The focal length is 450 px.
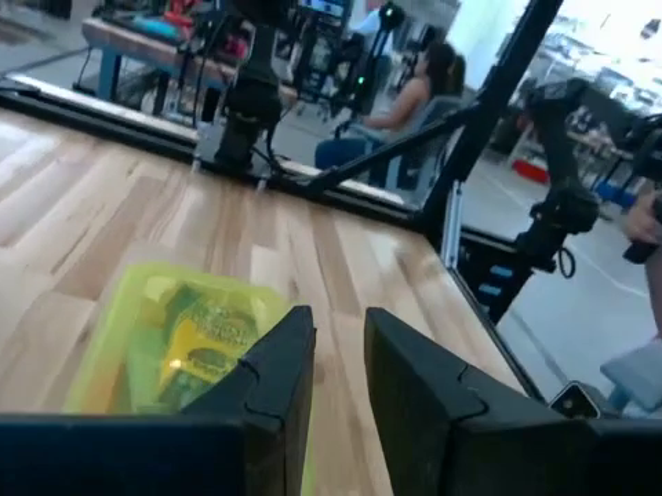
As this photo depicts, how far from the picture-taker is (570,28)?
4.52 m

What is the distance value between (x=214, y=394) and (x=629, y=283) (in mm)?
4912

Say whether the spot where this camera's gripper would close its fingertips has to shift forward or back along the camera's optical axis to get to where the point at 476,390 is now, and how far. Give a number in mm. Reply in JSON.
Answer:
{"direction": "back", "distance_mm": 42}

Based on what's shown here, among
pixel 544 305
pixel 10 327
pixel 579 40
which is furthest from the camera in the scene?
pixel 579 40

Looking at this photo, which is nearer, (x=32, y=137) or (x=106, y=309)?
(x=106, y=309)

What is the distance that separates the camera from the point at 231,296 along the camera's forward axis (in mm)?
363

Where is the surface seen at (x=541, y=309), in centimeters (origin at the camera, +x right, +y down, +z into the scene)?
(136.6, 40.1, 298.0)

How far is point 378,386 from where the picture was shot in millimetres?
91

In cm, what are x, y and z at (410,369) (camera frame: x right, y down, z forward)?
(1.3, 2.0, 7.4)

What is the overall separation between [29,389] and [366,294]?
1.214ft

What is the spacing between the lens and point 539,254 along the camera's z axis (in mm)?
875

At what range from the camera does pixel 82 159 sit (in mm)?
587

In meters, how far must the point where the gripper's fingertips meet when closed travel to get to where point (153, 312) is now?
0.26

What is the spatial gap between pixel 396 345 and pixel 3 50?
4386 mm

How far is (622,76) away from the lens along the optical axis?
456.7cm

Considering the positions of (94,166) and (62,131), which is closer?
(94,166)

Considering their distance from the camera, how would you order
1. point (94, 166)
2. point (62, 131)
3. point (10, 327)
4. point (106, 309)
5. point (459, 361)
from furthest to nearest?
point (62, 131) → point (94, 166) → point (106, 309) → point (10, 327) → point (459, 361)

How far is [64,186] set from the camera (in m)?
0.51

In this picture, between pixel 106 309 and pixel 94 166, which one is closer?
pixel 106 309

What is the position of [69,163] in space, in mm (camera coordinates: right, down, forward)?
(-342, -111, 562)

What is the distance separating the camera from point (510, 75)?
0.70 m

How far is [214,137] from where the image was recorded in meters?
0.76

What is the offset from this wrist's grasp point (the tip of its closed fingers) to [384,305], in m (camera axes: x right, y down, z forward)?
(0.061, 0.050, 0.443)

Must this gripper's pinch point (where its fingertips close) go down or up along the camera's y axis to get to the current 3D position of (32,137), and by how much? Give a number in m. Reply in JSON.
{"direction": "up", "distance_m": 0.173}

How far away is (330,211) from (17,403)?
0.55m

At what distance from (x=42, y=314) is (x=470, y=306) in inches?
20.51

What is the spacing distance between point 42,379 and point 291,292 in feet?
0.86
